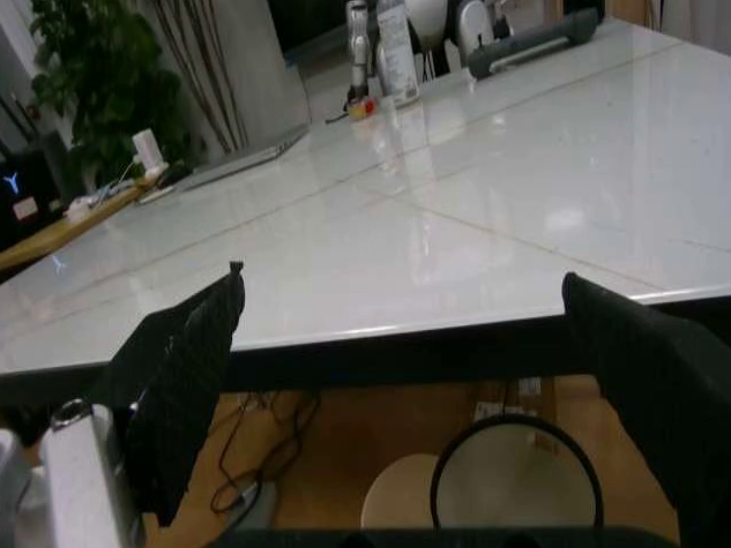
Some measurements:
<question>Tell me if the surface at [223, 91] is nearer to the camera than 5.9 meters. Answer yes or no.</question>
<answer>Yes.</answer>
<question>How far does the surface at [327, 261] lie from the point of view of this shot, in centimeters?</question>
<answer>32.9 centimeters.</answer>
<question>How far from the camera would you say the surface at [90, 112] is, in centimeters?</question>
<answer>254.1 centimeters.</answer>
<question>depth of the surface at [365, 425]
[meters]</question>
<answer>1.318 meters.</answer>
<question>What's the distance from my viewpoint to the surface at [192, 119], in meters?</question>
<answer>3.093 meters.</answer>
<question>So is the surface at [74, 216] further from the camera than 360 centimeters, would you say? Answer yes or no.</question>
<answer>No.</answer>
